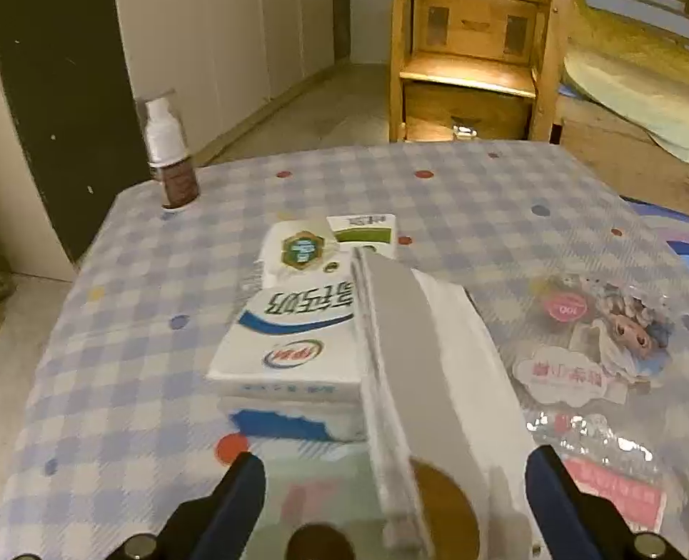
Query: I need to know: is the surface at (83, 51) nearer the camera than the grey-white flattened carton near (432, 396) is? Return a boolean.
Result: false
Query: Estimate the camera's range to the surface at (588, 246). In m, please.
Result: 0.262 m
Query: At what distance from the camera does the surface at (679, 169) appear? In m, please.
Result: 1.015 m
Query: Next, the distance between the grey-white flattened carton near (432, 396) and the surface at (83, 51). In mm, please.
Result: 1123 mm
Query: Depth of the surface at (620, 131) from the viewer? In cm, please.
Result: 103.9 cm
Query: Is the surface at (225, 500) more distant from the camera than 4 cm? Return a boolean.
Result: true
